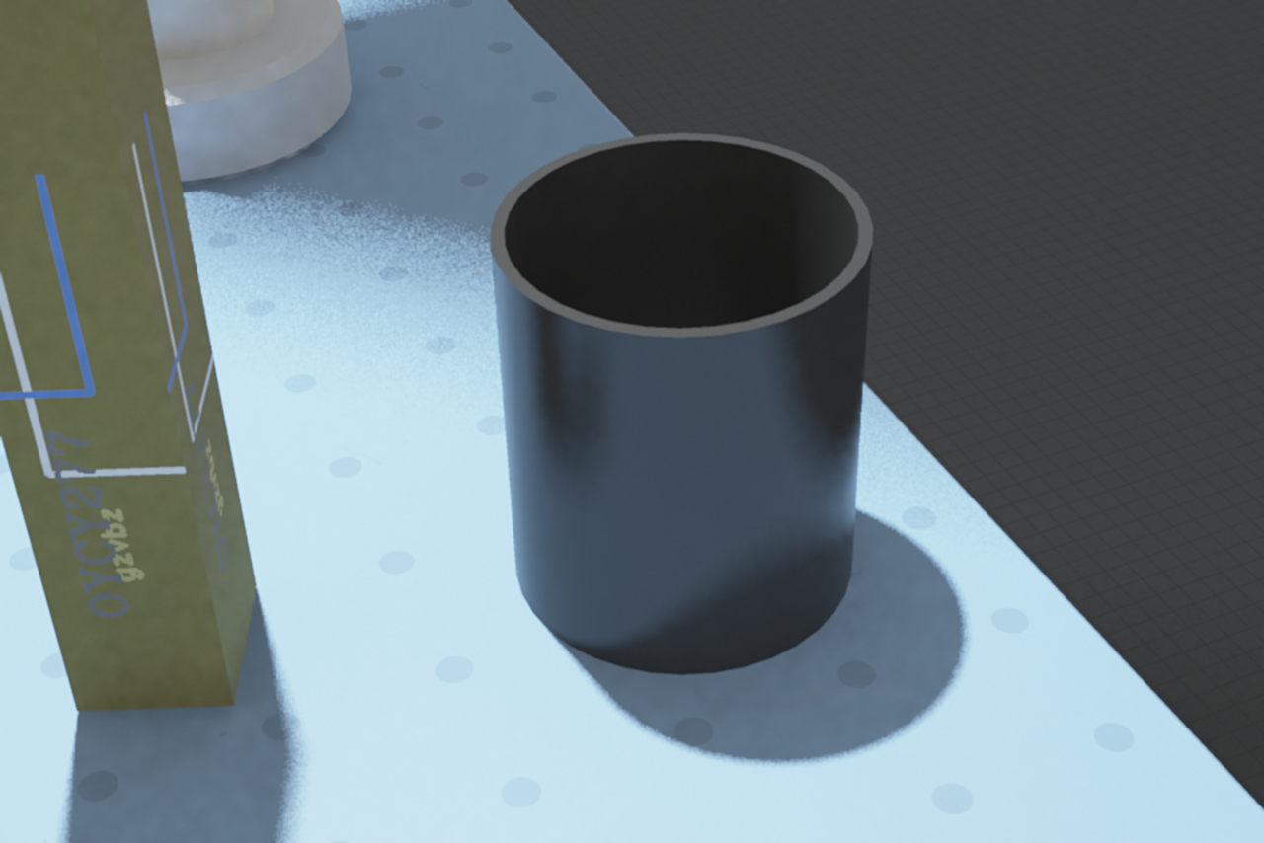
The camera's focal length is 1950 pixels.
Is it the case that pixel <707, 359> is closer to the camera than pixel <998, 43>? Write 1 for yes and 0 for no.
1
camera to the mug at <688, 431> distance pls
I need it in m. Reply in plain English.
0.403 m.
If I'm looking through this camera, how far away is pixel <107, 583>, in m? Reply in plain English.
Maybe 0.417 m.
How far into the scene is pixel <140, 458>, counting from the camera, in m? Reply in plain English.
Somewhere near 0.397 m.
Give the 3D distance separating the mug at <688, 431> and pixel <107, 583>. I need it in m. Reply in plain English.
roughly 0.129 m
I need to know: is pixel <756, 471> over 0.3 m from the camera? Write 1 for yes and 0 for no.
1
At what distance from the camera does pixel <582, 247> appear, in m? Reply in plain English.
About 0.461 m.
